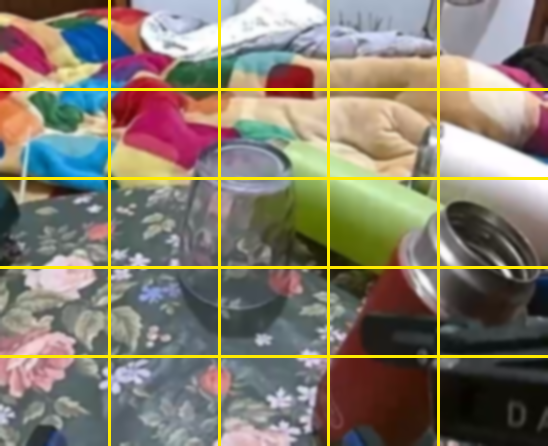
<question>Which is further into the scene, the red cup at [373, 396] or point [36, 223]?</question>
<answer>point [36, 223]</answer>
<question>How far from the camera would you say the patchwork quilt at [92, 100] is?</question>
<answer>731 mm</answer>
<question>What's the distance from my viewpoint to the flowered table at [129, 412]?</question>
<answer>214 mm</answer>
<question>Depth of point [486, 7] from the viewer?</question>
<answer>1815 mm</answer>
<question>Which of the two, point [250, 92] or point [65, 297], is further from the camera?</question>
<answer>point [250, 92]</answer>
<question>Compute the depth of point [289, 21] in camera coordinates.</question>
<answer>945 mm</answer>
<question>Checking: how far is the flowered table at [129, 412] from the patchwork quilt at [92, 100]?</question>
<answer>645 mm</answer>
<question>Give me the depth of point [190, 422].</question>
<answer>216 mm</answer>
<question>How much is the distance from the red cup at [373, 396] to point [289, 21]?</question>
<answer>924 mm</answer>
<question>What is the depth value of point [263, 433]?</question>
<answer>216 mm</answer>
